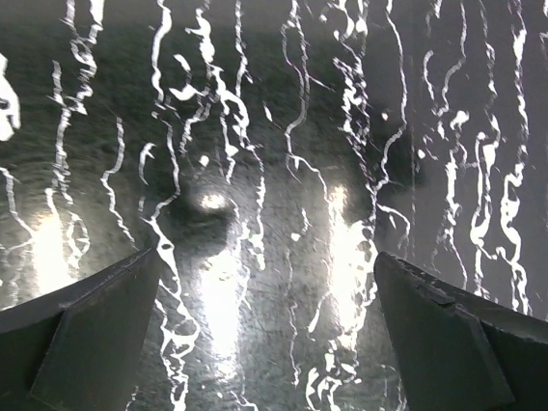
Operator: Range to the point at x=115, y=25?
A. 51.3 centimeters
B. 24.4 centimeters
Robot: B.
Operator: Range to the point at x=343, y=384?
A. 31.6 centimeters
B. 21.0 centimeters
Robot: A.
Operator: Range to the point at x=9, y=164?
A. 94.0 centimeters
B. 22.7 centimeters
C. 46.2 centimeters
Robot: B.
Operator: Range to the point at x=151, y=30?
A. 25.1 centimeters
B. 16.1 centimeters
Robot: A.
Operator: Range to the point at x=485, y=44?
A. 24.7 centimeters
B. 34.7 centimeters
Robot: B.
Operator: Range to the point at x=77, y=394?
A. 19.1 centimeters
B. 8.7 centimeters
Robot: B.
